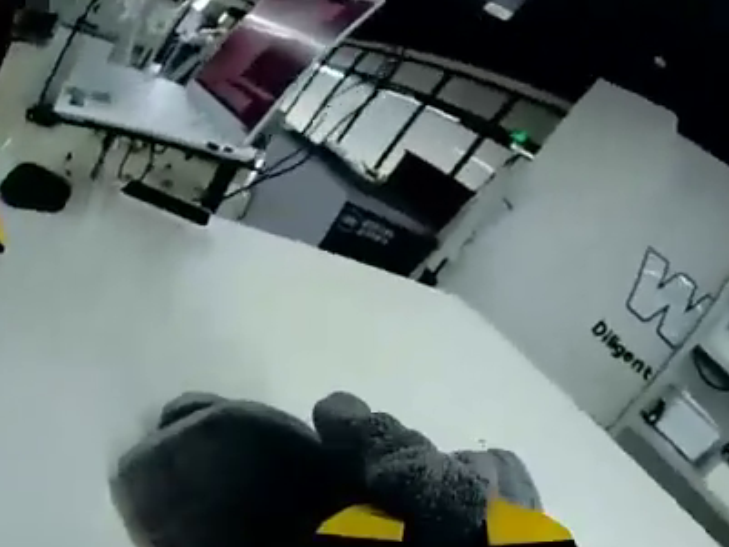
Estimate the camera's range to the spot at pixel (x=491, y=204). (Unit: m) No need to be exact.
Approximately 2.48m
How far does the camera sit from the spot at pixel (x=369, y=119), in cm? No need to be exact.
Approximately 476cm
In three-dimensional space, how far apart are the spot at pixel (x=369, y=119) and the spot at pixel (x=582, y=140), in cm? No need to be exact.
Approximately 297cm
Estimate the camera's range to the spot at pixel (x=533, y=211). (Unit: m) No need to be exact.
Approximately 2.59m
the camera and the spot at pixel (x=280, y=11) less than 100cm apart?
Yes
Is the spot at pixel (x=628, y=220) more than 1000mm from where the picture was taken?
Yes
